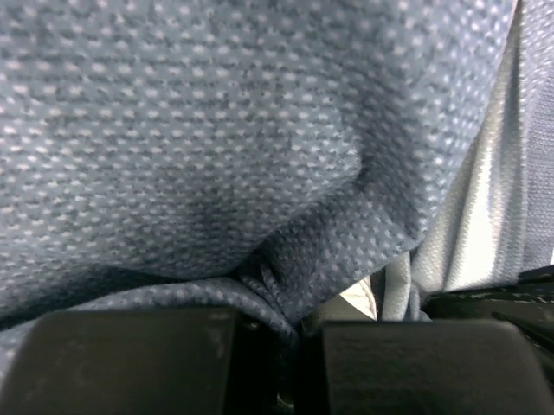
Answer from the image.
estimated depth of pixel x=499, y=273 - 0.159 m
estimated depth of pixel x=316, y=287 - 0.085 m
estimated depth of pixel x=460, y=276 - 0.163 m
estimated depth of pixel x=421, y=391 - 0.030 m
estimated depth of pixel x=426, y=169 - 0.070 m
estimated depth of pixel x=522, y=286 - 0.151 m
